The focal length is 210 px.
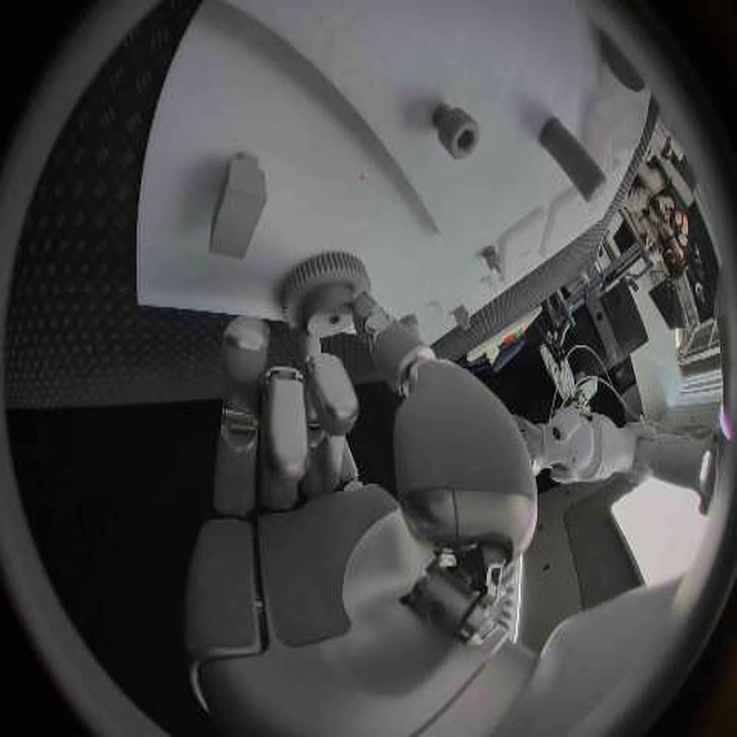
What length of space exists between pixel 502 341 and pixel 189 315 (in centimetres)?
180.2

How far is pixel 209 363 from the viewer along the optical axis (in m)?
0.150

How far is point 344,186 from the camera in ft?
0.261

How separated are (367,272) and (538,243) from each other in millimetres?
206

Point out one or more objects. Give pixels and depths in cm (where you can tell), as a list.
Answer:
- gear [326, 286]: 11.4 cm
- block [238, 204]: 4.5 cm
- nut [455, 129]

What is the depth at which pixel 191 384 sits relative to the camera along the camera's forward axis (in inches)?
6.27

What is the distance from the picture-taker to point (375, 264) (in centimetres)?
13.4

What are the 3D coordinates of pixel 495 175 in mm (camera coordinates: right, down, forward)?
(78, -91, 87)

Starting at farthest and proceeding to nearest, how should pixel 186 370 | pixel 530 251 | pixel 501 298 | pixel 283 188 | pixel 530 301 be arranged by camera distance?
1. pixel 530 301
2. pixel 501 298
3. pixel 530 251
4. pixel 186 370
5. pixel 283 188

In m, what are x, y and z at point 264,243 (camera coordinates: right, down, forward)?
(-0.048, -0.049, 0.088)

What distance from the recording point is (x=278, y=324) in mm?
153

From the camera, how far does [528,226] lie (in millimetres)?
134

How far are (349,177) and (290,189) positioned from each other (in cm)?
2.6

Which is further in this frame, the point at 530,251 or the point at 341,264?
the point at 530,251

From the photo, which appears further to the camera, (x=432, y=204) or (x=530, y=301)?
(x=530, y=301)

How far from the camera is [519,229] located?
13.8 centimetres

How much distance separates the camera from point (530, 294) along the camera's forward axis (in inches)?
14.80
